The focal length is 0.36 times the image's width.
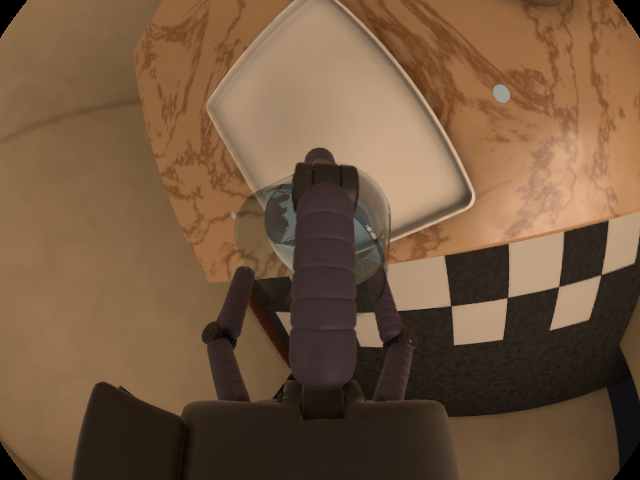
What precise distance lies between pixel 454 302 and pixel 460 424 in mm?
1582

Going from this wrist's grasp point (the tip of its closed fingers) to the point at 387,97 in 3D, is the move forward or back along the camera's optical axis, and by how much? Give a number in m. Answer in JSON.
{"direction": "forward", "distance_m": 0.108}

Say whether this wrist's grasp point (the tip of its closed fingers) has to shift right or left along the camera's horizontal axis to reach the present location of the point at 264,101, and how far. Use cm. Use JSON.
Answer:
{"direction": "left", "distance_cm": 8.6}

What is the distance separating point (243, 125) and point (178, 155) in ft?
0.86

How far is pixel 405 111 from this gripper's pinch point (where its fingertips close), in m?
0.23

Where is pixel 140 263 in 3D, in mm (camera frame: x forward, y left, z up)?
(1193, 1202, -157)

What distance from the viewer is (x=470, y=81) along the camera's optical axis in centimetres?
18.6

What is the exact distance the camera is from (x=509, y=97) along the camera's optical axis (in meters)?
0.17

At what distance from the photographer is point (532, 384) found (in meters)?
0.99

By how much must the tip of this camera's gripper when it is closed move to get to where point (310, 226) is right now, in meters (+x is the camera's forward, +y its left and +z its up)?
(-0.084, -0.002, 0.008)

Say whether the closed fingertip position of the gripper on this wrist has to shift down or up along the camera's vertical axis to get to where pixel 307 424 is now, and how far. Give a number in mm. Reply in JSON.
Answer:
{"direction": "down", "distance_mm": 25}

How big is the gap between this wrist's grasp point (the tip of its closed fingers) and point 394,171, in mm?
202

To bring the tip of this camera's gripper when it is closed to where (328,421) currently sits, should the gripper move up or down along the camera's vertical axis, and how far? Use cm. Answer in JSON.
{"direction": "down", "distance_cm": 2.5}

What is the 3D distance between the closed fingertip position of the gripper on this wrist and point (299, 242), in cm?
8.2

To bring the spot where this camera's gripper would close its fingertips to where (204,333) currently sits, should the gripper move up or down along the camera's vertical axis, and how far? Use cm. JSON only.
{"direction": "down", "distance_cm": 4.4}

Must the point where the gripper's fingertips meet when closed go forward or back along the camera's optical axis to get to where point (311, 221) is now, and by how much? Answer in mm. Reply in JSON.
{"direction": "back", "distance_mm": 83}

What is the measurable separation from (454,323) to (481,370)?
584 mm

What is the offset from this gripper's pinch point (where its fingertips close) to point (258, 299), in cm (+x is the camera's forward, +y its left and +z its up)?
(181.3, 54.6, -52.6)

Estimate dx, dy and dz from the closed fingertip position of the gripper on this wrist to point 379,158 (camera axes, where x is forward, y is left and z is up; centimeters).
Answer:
(14.9, -8.2, 11.3)

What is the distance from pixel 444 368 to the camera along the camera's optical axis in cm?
133.1
